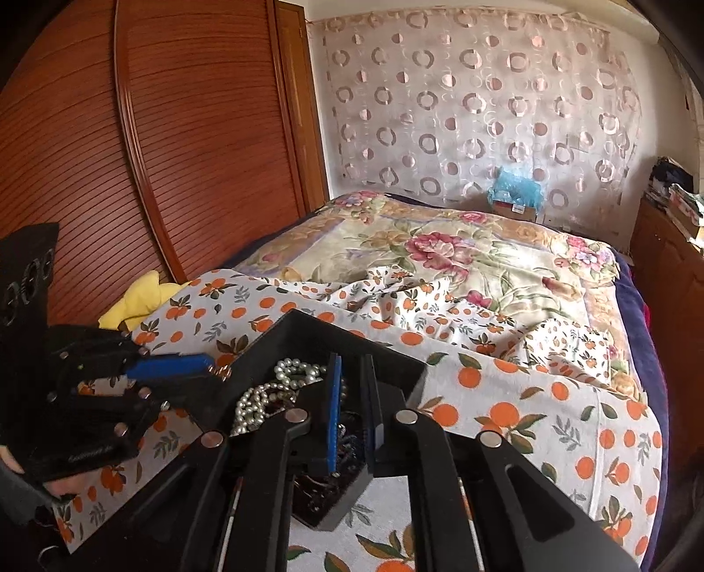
1. Depth ordering question: the spot at 262,233 in front of the spot at 553,196 relative to the camera? (Y/N)
Y
2. The spot at 232,161 — depth? In cm, please. Round it.
87 centimeters
3. What's the depth of the spot at 145,211 in this frame? In cm, please. Round it.
64 centimeters
